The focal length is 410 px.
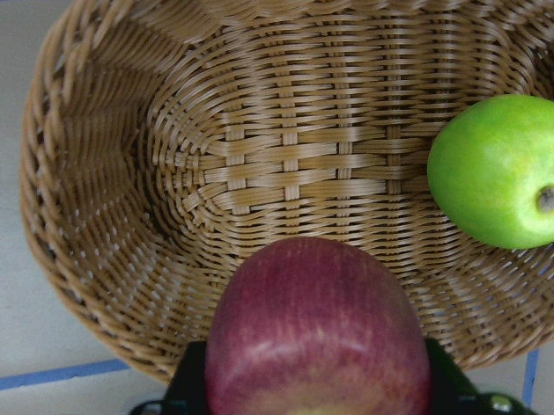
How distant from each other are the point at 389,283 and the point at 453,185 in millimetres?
110

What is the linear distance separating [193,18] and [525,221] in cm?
19.4

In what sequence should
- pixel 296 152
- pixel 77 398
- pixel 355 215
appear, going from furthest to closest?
pixel 77 398, pixel 355 215, pixel 296 152

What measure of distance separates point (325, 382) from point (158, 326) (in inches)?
5.44

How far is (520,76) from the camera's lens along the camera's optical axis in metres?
0.258

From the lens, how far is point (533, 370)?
346 millimetres

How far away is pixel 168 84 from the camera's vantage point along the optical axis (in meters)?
0.229

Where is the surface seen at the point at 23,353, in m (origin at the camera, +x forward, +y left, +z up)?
(0.272, 0.169, -0.097)

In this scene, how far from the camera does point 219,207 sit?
0.253 meters

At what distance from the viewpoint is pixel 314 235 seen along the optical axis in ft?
0.878

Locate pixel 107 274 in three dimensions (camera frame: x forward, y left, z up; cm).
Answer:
(21.2, 8.7, -3.5)

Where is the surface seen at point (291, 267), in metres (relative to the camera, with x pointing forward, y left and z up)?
(0.132, -0.005, -0.019)

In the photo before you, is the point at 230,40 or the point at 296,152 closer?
the point at 230,40

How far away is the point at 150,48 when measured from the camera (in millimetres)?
201

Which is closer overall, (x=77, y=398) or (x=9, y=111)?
(x=9, y=111)

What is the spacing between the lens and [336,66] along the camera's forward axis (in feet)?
0.782

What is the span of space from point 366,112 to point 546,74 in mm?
123

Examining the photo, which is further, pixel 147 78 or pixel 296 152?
pixel 296 152

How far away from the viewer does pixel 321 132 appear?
24.8 centimetres

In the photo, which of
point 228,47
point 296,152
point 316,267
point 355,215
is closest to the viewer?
point 316,267

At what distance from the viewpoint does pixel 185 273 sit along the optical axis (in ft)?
0.852

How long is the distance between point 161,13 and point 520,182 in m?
0.188

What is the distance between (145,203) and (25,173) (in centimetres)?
7.9
